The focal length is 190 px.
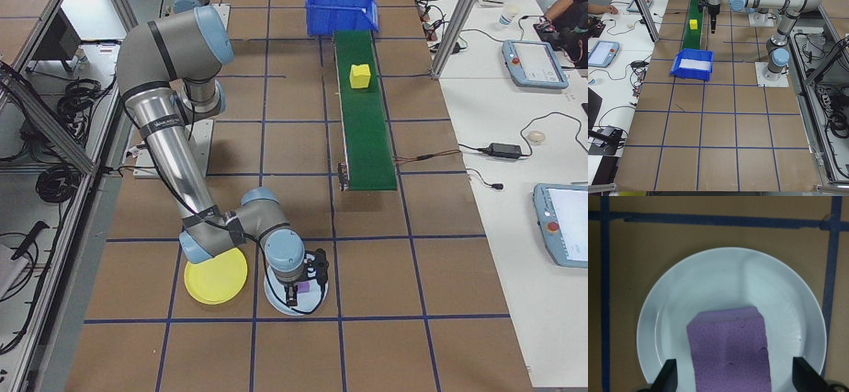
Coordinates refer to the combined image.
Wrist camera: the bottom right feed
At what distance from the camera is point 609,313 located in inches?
8.90

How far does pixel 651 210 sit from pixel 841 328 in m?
0.257

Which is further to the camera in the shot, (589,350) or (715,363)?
(589,350)

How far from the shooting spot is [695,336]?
16.5 cm

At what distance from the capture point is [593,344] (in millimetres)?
230

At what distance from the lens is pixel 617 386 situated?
23.2 cm

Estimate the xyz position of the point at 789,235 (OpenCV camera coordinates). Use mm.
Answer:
(77, -65, 211)

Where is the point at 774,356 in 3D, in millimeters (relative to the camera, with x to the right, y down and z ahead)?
(64, 72, 220)

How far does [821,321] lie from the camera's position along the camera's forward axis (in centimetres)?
20.2

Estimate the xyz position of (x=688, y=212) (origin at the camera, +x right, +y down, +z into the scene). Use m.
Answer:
(-0.036, -0.092, 0.213)

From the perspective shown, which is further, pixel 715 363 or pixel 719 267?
pixel 719 267

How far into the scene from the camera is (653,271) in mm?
220

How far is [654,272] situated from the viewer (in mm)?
220

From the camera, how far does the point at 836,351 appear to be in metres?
0.220

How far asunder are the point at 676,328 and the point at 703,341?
65 mm

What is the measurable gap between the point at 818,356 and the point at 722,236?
171 mm

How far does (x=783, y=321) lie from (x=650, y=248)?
0.175 m

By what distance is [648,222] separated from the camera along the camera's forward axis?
216 millimetres

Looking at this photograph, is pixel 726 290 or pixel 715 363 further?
pixel 726 290

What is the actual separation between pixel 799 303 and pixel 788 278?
0.030 meters

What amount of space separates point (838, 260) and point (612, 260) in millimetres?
262
